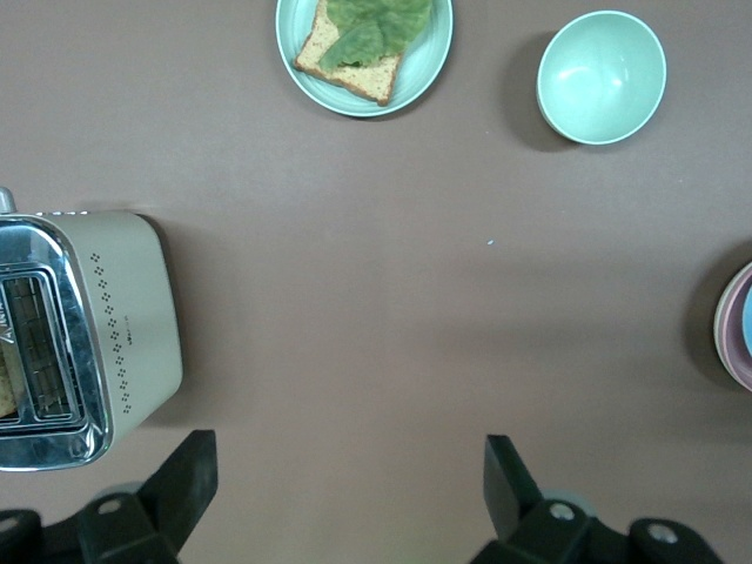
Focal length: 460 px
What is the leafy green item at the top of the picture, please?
It looks like a piece of lettuce.

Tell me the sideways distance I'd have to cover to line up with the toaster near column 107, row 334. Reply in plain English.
258 mm to the left, roughly.

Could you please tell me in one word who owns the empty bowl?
Unknown

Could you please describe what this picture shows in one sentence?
A robot's black gripper fingers are seen above a greyish-brown surface holding a toaster, a plate with lettuce on a slice of bread, an empty mint-green bowl, and some round pink and blue dishware at the right edge.

